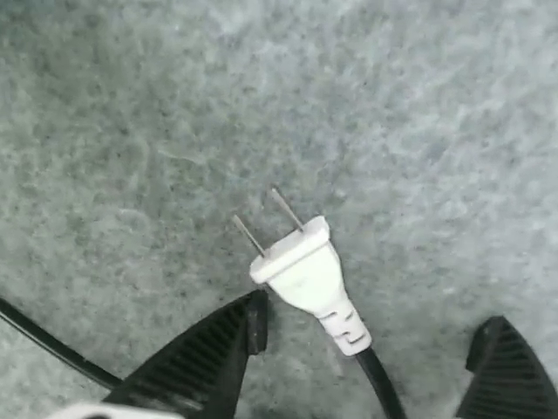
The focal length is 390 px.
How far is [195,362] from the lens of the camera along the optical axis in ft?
0.289

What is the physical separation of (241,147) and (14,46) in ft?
0.229

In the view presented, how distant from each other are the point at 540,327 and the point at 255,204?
0.293 feet

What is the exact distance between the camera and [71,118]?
113 millimetres

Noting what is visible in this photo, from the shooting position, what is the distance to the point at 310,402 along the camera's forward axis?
13.0 cm

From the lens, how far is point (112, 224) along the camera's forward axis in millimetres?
121

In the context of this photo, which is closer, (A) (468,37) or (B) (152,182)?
(A) (468,37)

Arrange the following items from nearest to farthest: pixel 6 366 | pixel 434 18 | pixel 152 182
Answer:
pixel 434 18 < pixel 152 182 < pixel 6 366

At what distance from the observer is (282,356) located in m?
0.127

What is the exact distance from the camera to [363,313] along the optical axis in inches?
4.67

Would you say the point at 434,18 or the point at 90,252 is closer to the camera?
the point at 434,18

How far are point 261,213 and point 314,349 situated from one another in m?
0.047

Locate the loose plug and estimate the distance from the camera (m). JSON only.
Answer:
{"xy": [301, 266], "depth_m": 0.111}

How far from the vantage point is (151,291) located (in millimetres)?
126

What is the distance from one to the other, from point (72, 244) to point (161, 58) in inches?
2.56

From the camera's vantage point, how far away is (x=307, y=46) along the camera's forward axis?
10.0cm

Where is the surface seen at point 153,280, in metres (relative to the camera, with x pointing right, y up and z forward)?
(-0.043, -0.022, 0.125)

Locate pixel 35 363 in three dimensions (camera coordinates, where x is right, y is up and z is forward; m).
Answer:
(-0.091, -0.055, 0.141)
